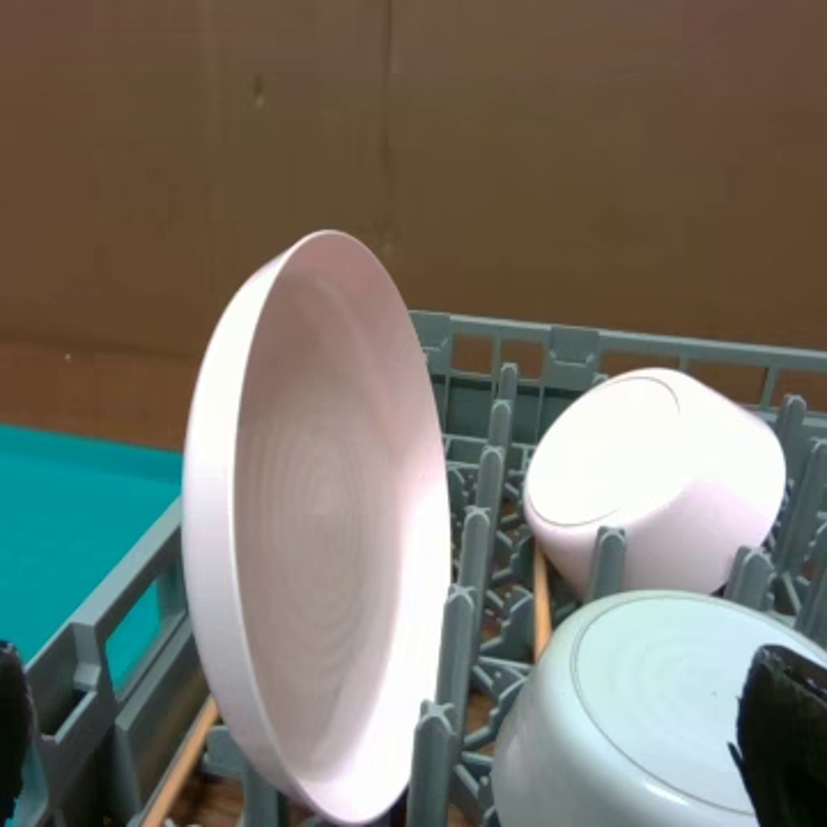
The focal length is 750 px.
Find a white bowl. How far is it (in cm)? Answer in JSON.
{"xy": [655, 460], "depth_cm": 30.5}
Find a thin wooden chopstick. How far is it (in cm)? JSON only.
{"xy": [191, 750], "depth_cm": 28.3}
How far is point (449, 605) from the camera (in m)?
0.25
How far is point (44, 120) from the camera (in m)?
0.63
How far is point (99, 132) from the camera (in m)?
0.62
